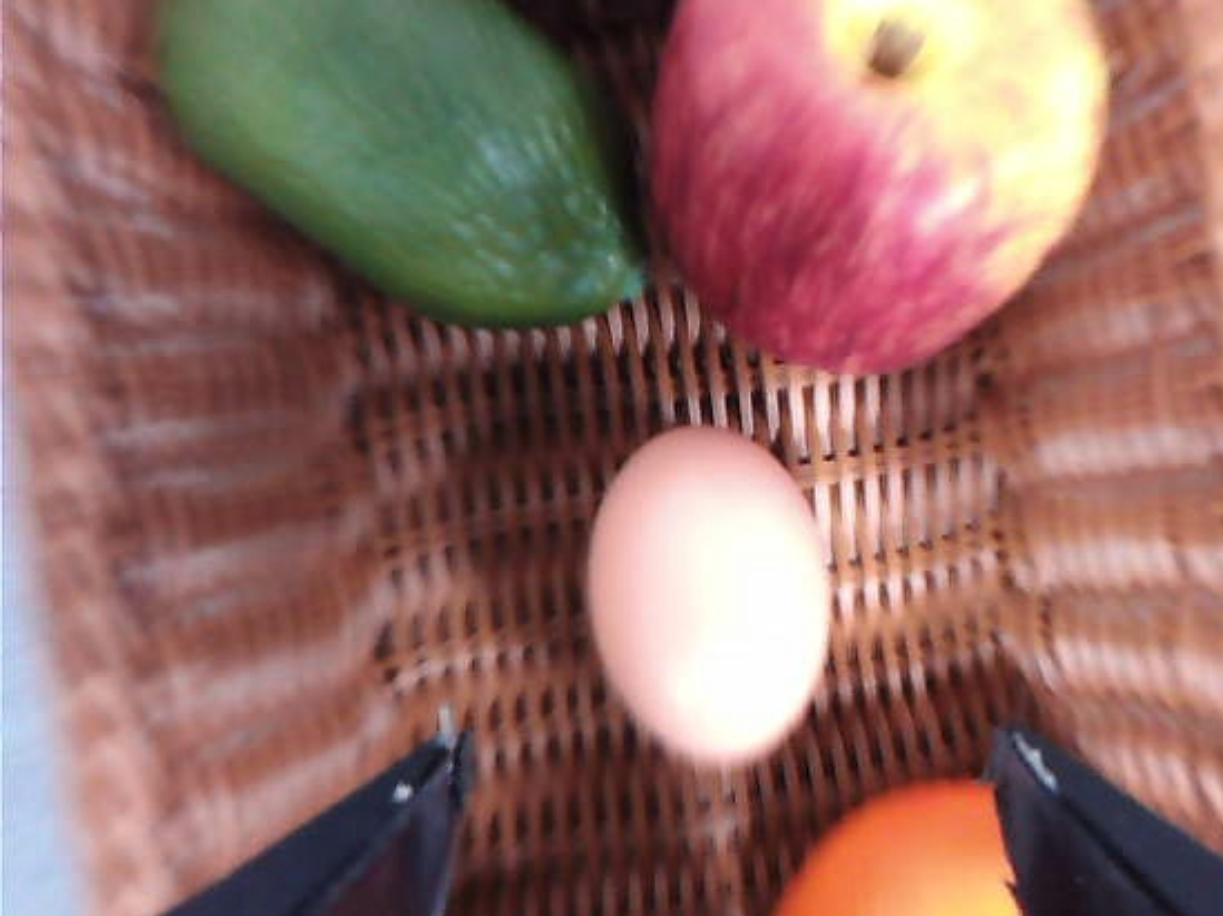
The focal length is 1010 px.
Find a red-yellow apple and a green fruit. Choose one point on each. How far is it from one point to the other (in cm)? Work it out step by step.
Red-yellow apple: pixel (878, 148), depth: about 13.8 cm
Green fruit: pixel (408, 121), depth: about 14.9 cm
Offset across the image: about 6.8 cm
Depth offset = 14.9 - 13.8 = 1.1 cm
Distance = sqrt(offset across the image^2 + depth offset^2) = sqrt(6.8^2 + 1.1^2) = 6.9 cm
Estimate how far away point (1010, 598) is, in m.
0.215
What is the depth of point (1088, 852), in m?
0.098
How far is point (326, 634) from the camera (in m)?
0.186
